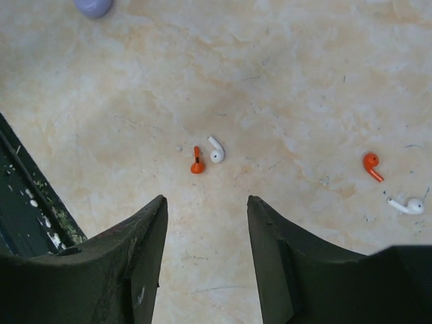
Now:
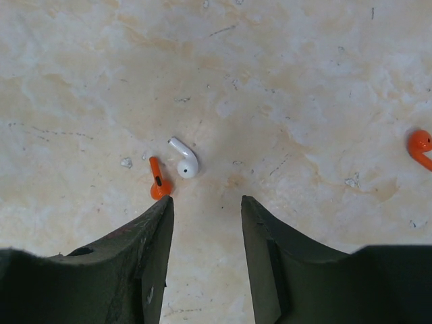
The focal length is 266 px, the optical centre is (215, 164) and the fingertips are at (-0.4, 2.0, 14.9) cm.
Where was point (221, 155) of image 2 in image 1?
[239, 151]
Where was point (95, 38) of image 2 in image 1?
[177, 73]
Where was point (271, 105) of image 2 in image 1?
[275, 125]
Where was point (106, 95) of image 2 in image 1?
[175, 106]
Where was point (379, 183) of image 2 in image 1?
[342, 186]
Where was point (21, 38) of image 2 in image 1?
[135, 69]
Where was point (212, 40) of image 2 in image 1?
[244, 83]
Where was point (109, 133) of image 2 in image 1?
[172, 129]
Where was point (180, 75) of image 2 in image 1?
[222, 100]
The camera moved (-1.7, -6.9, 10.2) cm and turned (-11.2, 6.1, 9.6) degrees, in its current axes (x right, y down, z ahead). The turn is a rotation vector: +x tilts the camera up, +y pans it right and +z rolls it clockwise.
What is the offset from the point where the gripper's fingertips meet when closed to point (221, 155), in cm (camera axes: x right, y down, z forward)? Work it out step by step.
In image 1: (239, 151)
Lens distortion: small
Without the rotation = (239, 151) rotated by (11.2, -6.1, -9.6) degrees = (204, 96)
Disparity in y = 96 - 155 = -59 px
Pixels from centre = 96 - 164 = -68 px
Depth = (focal length · move down - pixels from centre · move ahead) / disparity = (266 · (-6.9) - (-68) · 10.2) / (-59) = (-1835.4 - (-693.6)) / (-59) = -1141.8 / (-59) = 19.4 cm
Right of the camera = (x - centre x) · depth / focal length = (221 - 215) · 19.4 / 266 = 0.4 cm
Down from the camera = (y - centre y) · depth / focal length = (155 - 164) · 19.4 / 266 = -0.7 cm
Offset = (right, down, depth) - fingertips = (0.4, -0.7, 19.4) - (-0.4, 2.0, 14.9) = (0.8, -2.7, 4.5) cm
Between the fingers? no
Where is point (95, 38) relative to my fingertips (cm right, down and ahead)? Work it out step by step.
In image 1: (177, 73)
Lens distortion: small
Without the rotation = (177, 73) rotated by (11.2, -6.1, -9.6) degrees = (121, 18)
Disparity in x = 121 - 95 = 26 px
Pixels from centre = 121 - 215 = -94 px
Depth = (focal length · move right - pixels from centre · move ahead) / disparity = (266 · (-1.7) - (-94) · 10.2) / 26 = (-452.2 - (-958.8)) / 26 = 506.6 / 26 = 19.5 cm
Right of the camera ≈ -9.0 cm
Down from the camera ≈ -9.4 cm
Offset = (right, down, depth) - fingertips = (-9.0, -9.4, 19.5) - (-0.4, 2.0, 14.9) = (-8.6, -11.4, 4.6) cm
Between the fingers? no
